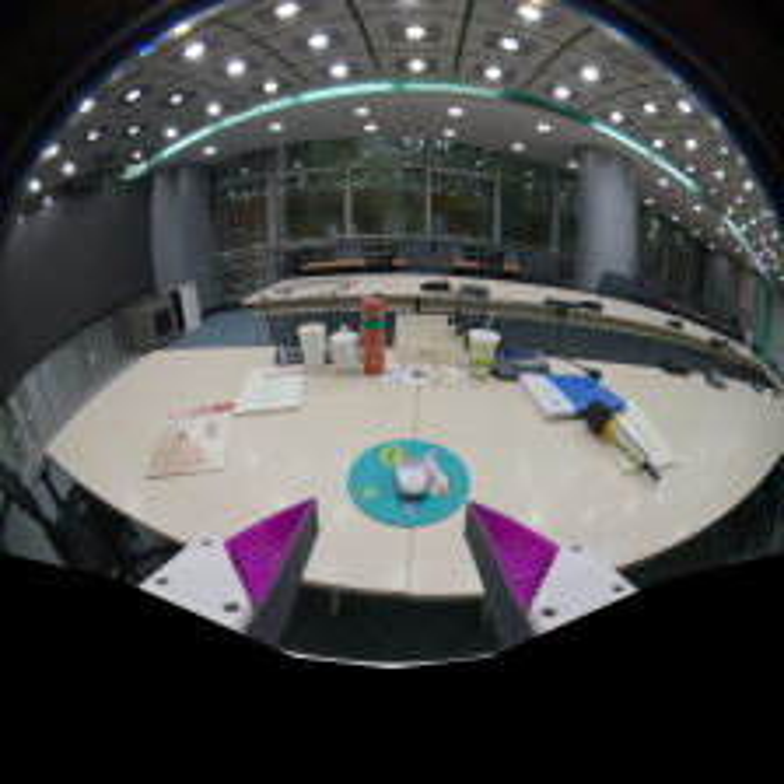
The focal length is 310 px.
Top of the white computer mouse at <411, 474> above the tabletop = 37 mm
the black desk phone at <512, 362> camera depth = 898 mm
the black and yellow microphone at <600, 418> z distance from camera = 602 mm
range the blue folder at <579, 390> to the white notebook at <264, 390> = 906 mm
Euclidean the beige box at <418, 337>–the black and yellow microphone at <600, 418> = 617 mm
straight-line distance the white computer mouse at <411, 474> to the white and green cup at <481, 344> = 468 mm
